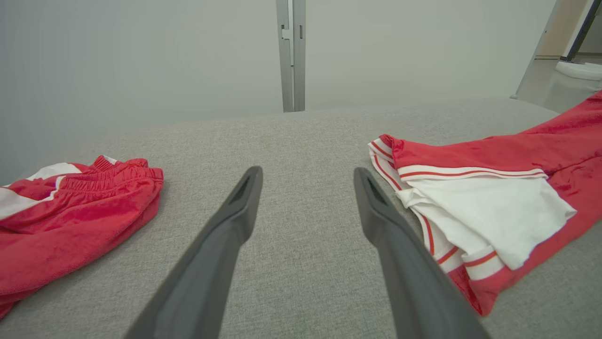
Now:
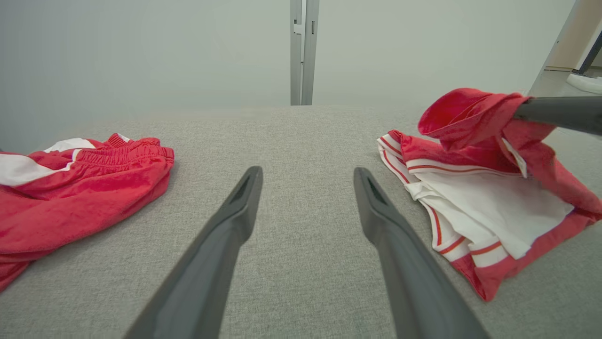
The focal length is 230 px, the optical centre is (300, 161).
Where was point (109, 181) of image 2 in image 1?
[95, 210]
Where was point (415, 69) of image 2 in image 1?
[406, 68]
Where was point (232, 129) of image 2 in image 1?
[223, 142]
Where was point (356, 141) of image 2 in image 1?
[352, 146]
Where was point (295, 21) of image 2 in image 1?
[283, 26]
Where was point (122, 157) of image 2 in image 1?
[108, 182]
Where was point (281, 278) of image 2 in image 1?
[282, 303]
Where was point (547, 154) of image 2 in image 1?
moved
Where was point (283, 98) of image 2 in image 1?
[275, 104]
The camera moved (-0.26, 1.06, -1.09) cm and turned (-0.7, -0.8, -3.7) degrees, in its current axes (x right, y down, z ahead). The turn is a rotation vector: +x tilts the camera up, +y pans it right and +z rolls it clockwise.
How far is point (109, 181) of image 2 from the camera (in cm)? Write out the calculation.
Same point in image 1: (95, 210)
Lens distortion: too large to triangulate
Depth by eye: about 22.3 cm
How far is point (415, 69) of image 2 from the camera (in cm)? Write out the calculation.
Same point in image 1: (406, 68)
Lens distortion: small
Corrected for the turn = (406, 68) rotated by (0.7, 0.8, 3.7) degrees = (416, 71)
Disparity in y = 71 - 69 = 2 px, too small to triangulate
Depth by eye: about 80.7 cm
